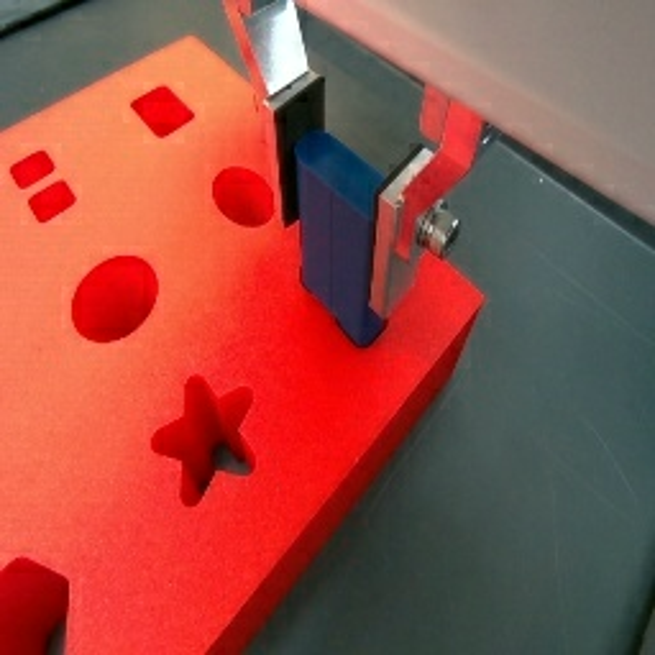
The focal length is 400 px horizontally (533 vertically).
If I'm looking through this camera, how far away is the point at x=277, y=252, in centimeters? 18.2 centimeters
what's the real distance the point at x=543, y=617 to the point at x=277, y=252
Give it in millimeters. 163 millimeters
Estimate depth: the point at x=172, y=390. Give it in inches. 6.0 inches
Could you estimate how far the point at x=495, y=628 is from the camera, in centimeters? 16.3 centimeters
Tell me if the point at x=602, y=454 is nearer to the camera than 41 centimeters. yes
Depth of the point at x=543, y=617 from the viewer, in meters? 0.165 meters
